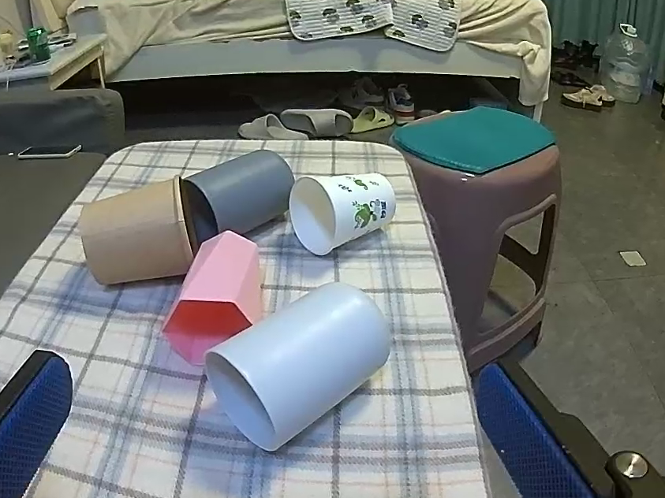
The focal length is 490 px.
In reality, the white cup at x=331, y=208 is 5.8 centimetres wide.
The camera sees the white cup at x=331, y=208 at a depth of 40.7 centimetres.
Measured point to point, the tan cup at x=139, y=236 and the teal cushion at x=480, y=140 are 59.5 centimetres apart.
